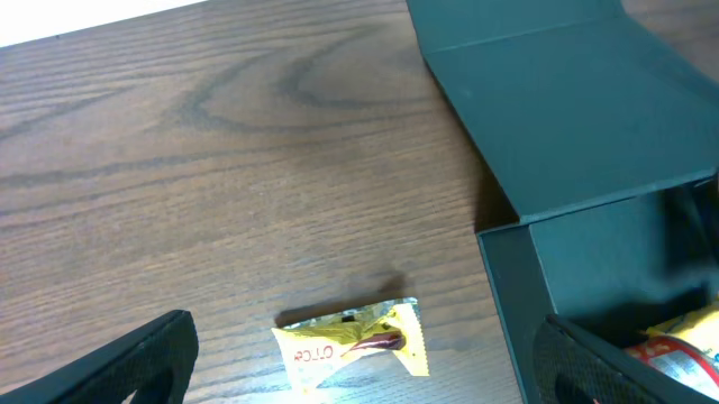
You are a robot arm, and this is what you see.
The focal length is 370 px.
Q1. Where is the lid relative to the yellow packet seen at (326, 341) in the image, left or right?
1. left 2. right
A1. 2

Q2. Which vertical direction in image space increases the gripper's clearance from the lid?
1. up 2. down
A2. 2

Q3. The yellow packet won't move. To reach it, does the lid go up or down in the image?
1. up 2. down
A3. 2

